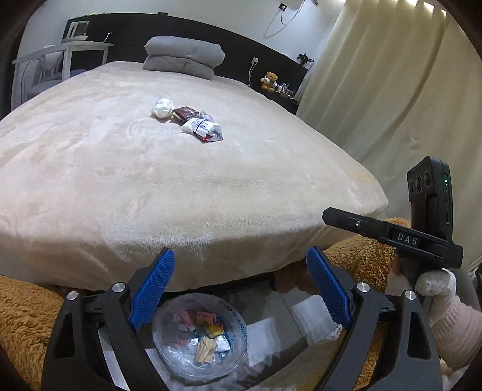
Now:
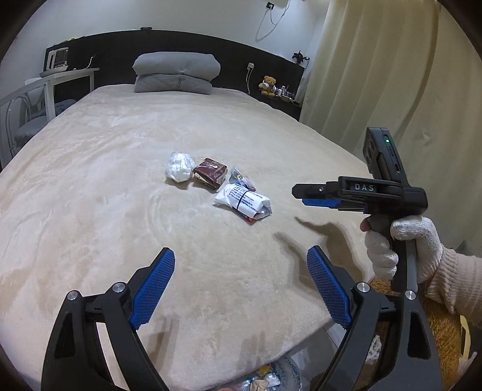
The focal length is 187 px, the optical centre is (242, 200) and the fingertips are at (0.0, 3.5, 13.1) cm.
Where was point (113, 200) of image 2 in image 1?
[108, 119]
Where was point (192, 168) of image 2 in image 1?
[171, 108]
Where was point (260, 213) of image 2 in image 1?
[211, 135]
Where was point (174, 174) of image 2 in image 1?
[157, 110]
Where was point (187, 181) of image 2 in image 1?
[166, 118]
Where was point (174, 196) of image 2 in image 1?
[153, 123]
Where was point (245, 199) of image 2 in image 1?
[202, 124]
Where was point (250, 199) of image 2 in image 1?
[205, 123]
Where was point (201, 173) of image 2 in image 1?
[177, 113]
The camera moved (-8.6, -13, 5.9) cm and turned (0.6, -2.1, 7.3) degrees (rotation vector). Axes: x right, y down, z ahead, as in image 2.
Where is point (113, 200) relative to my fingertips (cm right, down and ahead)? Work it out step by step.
Same point in image 1: (108, 119)
Lens distortion: too large to triangulate
Depth by eye ≈ 23.4 cm
Right of the camera ≈ -19.5 cm
Down from the camera ≈ 0.0 cm
Offset = (right, down, depth) - fingertips = (-19.5, 0.0, 23.4) - (0.0, 3.5, 13.1) = (-19.5, -3.5, 10.3) cm
Between the fingers? no
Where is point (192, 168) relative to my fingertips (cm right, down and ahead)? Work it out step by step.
Same point in image 1: (171, 108)
Lens distortion: too large to triangulate
Depth by eye ≈ 32.3 cm
Right of the camera ≈ -9.0 cm
Down from the camera ≈ -5.8 cm
Offset = (right, down, depth) - fingertips = (-9.0, -5.8, 32.3) - (0.0, 3.5, 13.1) = (-9.0, -9.3, 19.2) cm
Between the fingers? no
